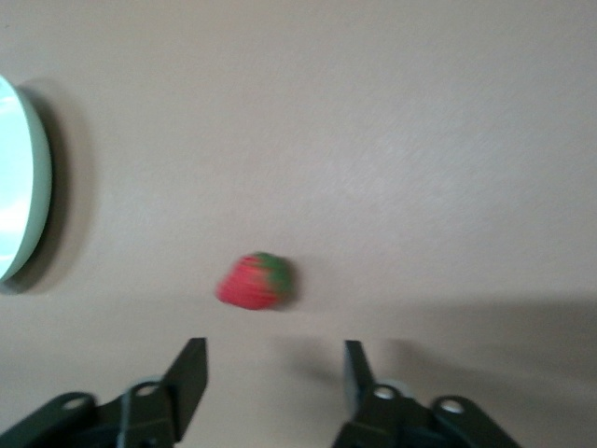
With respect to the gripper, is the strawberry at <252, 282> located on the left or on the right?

My answer: left.

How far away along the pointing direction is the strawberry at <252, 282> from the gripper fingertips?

Around 1.4 inches forward.

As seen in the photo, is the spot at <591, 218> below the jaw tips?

No.

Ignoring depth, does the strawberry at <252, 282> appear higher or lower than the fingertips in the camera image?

The strawberry at <252, 282> is higher in the camera image.

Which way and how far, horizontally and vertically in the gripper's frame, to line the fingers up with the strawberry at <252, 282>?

You'd move 0.6 inches left and 1.0 inches up.

